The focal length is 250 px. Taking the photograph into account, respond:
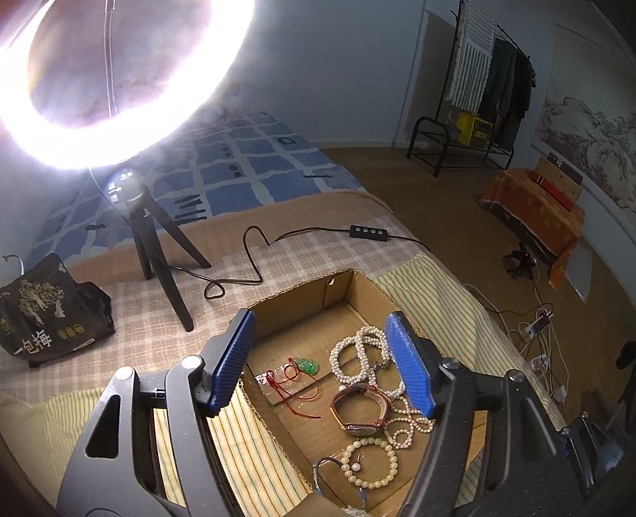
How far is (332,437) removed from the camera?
198 millimetres

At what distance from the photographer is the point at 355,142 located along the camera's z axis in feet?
5.874

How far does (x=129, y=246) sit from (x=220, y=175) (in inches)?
12.93

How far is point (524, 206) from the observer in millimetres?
1076

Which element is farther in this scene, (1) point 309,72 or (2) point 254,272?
(1) point 309,72

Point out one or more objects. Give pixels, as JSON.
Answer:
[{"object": "black bag", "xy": [47, 314]}]

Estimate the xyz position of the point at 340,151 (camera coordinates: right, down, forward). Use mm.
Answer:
(166, -747, 1719)

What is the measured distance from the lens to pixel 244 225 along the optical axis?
0.434 metres

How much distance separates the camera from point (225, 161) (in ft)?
2.217

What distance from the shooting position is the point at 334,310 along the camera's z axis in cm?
31.5

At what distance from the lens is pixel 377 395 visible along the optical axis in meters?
0.220

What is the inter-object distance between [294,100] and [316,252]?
4.545 feet

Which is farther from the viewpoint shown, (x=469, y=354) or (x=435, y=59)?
(x=435, y=59)

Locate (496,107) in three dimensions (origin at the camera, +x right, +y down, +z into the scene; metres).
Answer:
(1.529, -1.236, 1.418)

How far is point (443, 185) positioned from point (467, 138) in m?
0.598

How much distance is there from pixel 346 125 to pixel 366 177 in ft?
1.780

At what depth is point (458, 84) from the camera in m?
1.232

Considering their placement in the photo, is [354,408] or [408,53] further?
[408,53]
